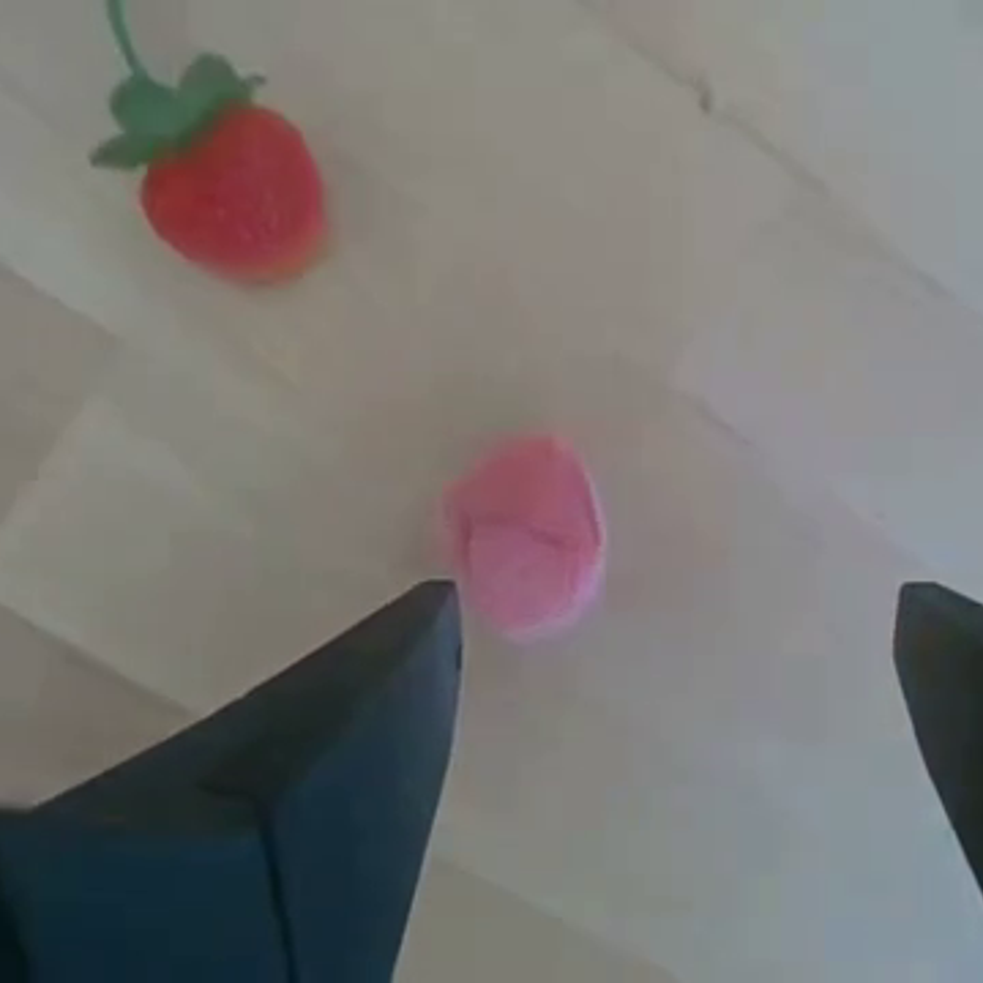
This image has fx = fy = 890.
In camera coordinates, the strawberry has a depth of 5.6 inches.
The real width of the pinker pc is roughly 1.1 inches.
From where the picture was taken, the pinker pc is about 6.1 inches away.
